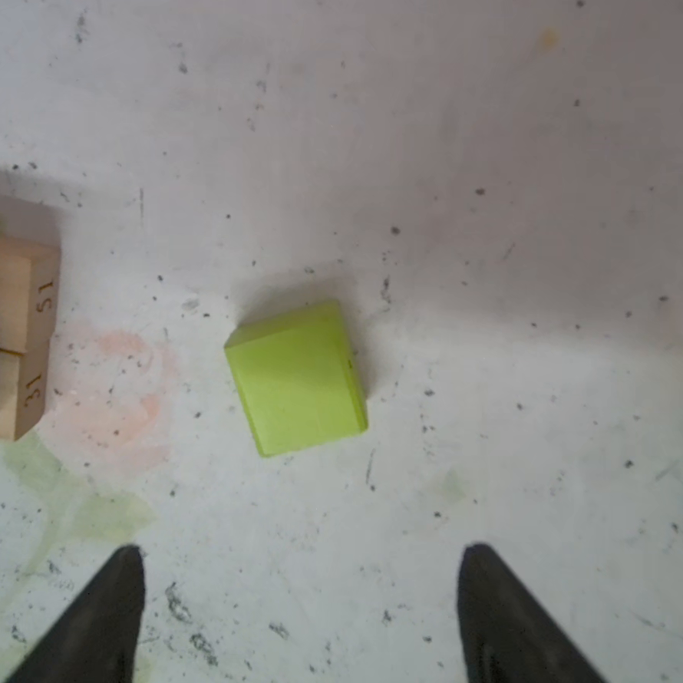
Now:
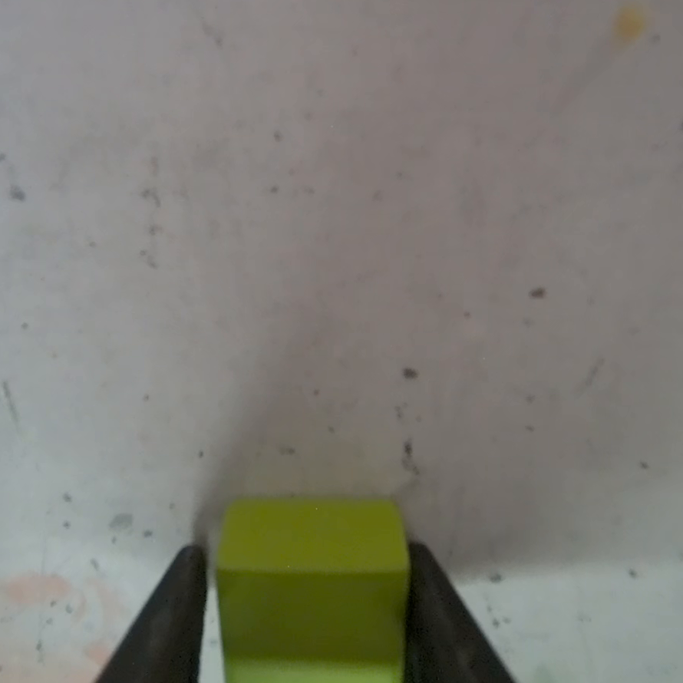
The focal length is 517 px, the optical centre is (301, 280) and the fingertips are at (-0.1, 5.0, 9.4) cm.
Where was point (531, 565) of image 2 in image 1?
[453, 386]
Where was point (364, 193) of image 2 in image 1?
[387, 108]
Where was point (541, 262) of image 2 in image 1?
[484, 171]
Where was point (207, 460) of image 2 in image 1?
[257, 268]
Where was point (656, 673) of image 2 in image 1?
[528, 492]
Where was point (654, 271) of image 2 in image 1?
[551, 190]
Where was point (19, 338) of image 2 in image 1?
[159, 160]
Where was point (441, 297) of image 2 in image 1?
[421, 183]
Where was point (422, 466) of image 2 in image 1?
[393, 298]
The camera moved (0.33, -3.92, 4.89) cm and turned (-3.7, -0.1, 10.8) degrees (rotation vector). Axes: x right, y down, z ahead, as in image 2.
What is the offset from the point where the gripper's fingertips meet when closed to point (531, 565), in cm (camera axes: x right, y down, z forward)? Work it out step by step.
Same point in image 1: (453, 386)
Lens distortion: small
Without the rotation = (453, 386) rotated by (3.7, 0.1, -10.8) degrees = (466, 322)
Parallax in y = 322 - 565 = -243 px
Pixels from centre = 322 - 280 = 42 px
Depth = (focal length × move down - pixels from centre × move ahead) / parallax = (517 × (-3.92) - 42 × 4.89) / (-243) = (-2026.64 - 205.38) / (-243) = -2232.02 / (-243) = 9.2 cm
Right of the camera ≈ 4.1 cm
Down from the camera ≈ 4.7 cm
Offset = (right, down, depth) - fingertips = (4.1, 4.7, 9.2) - (-0.1, 5.0, 9.4) = (4.2, -0.3, -0.2) cm
Between the fingers? maybe
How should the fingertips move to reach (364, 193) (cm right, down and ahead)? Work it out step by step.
Same point in image 1: (387, 108)
Lens distortion: small, but non-square pixels can throw off triangulation
Depth ≈ 7.6 cm
Right of the camera = (x - centre x) × depth / focal length = (364 - 301) × 7.6 / 517 = 0.9 cm
Down from the camera = (y - centre y) × depth / focal length = (193 - 280) × 7.6 / 517 = -1.3 cm
Offset = (right, down, depth) - fingertips = (0.9, -1.3, 7.6) - (-0.1, 5.0, 9.4) = (1.0, -6.3, -1.8) cm
Between the fingers? no
